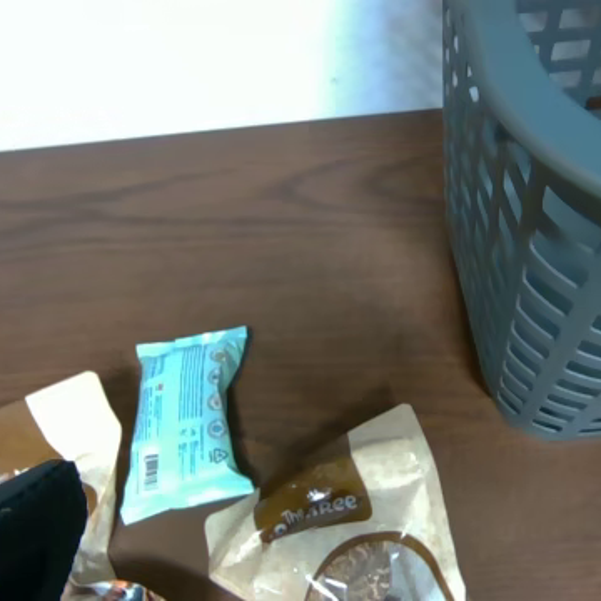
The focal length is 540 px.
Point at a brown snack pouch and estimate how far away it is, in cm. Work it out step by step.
Pixel: (338, 535)
Endpoints: (211, 555), (441, 500)
Size in pixels = √((441 − 211)² + (555 − 500)²) = 236 px
Physical size ≈ 14.4 cm
Depth = focal length × physical size ÷ size in pixels = 540 × 14.4 ÷ 236 = 32.9 cm
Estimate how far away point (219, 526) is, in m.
0.351
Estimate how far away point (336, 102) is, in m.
0.565
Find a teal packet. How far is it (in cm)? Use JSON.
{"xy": [186, 474], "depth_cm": 34.4}
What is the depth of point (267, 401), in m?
0.402
